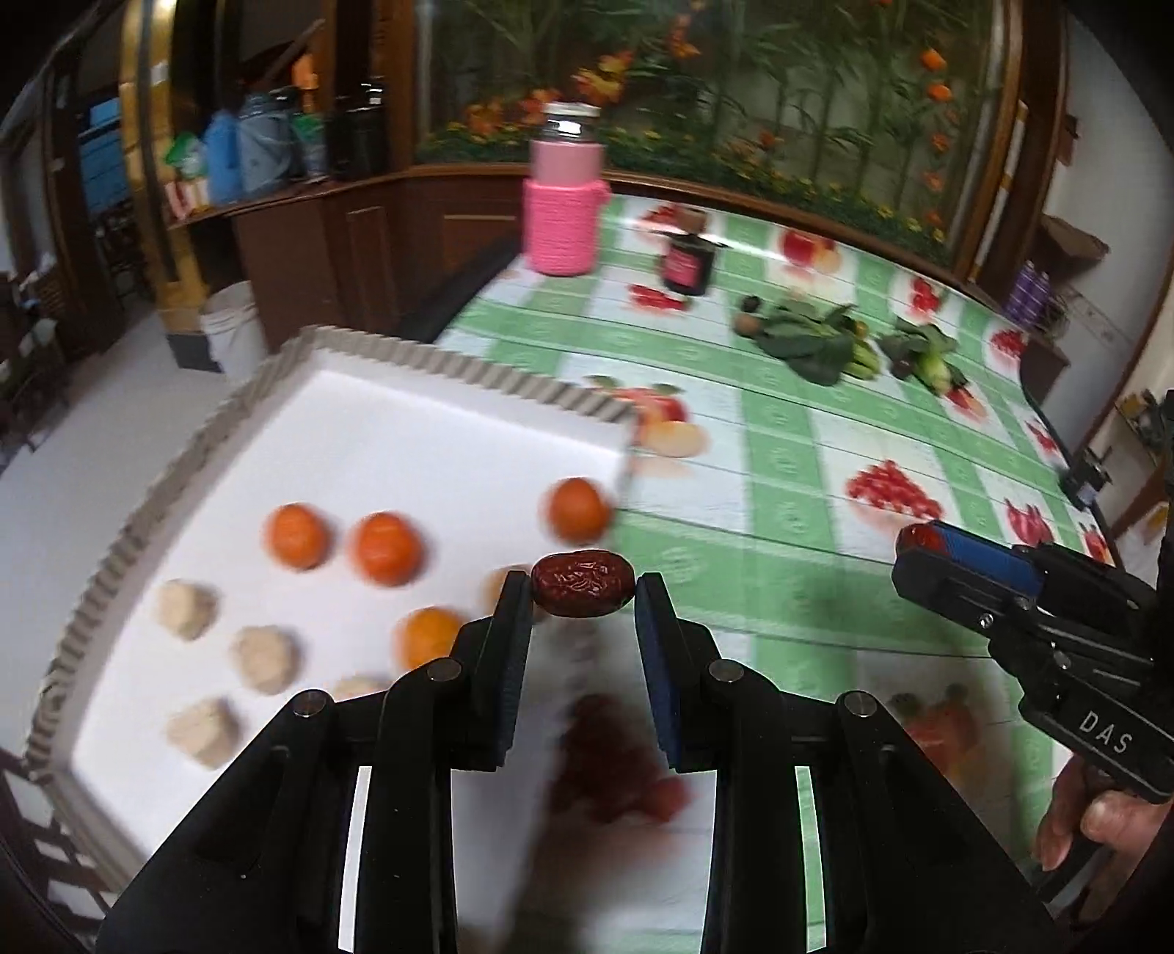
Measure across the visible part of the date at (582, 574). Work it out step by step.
True size: about 1.9 cm
Opposite edges: (580, 550), (586, 618)
Size in pixels = sqrt((586 - 580)^2 + (618 - 550)^2) = 68 px
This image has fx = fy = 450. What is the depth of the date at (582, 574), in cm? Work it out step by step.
Depth = focal length * true size / size in pixels = 450 * 1.9 / 68 = 12.6 cm
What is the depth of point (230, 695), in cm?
13.6
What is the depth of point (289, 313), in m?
1.258
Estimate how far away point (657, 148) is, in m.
1.028
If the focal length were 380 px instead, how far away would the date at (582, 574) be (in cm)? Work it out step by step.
Depth = focal length * true size / size in pixels = 380 * 1.9 / 68 = 10.6 cm
